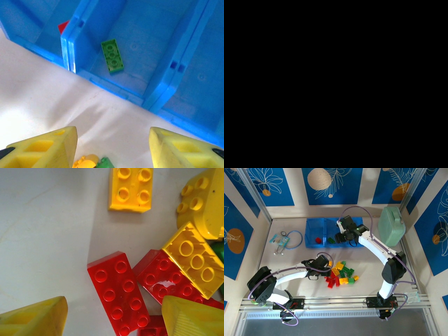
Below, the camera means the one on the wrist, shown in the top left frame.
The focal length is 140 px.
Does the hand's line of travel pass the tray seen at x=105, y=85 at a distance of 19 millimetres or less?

No

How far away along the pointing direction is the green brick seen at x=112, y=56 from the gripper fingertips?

Approximately 20.9 centimetres

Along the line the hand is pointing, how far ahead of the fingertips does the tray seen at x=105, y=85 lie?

Approximately 14.5 centimetres

